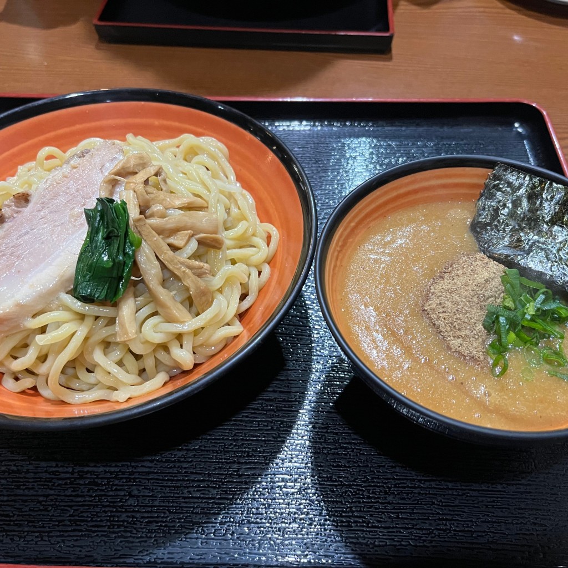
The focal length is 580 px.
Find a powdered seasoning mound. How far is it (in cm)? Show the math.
Position in the image: (464, 304)
Edge pixels: (459, 355), (470, 253)
Size in pixels = sqrt((470 - 459)**2 + (355 - 253)**2) = 103 px
Real size ~ 5.8 cm
Distance from the camera = focal length * real size / size in pixels = 580 * 5.8 / 103 = 32.7 cm
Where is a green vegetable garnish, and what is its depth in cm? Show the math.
Position in the image: (105, 253)
Edge pixels: (96, 300), (113, 199)
Size in pixels = sqrt((113 - 96)**2 + (300 - 199)**2) = 102 px
Real size ~ 5.6 cm
Distance from the camera = focal length * real size / size in pixels = 580 * 5.6 / 102 = 31.8 cm
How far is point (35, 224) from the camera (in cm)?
34.5
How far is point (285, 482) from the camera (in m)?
0.32
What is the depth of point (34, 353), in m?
0.32
